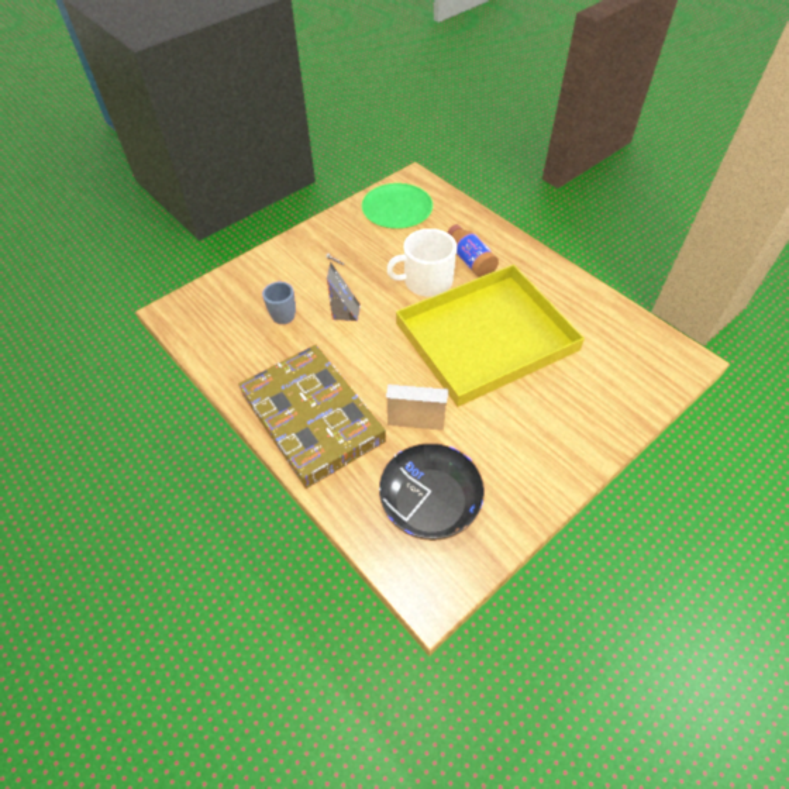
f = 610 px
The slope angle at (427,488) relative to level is 0 degrees.
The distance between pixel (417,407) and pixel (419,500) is 13.1 centimetres.
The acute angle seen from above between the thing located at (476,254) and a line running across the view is 61 degrees.
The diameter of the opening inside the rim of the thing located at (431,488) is 13.9 centimetres.
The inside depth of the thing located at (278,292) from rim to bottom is 5.4 centimetres.
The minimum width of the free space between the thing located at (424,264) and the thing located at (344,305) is 6.9 centimetres.
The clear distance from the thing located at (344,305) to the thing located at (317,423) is 8.4 centimetres.
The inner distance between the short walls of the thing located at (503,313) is 23.2 centimetres.
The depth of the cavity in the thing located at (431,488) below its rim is 3.5 centimetres.
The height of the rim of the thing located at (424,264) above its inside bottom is 7.4 centimetres.
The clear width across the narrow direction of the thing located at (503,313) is 19.4 centimetres.
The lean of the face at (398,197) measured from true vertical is 90 degrees.
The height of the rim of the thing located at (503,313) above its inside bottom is 2.9 centimetres.
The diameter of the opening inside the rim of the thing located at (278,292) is 4.3 centimetres.
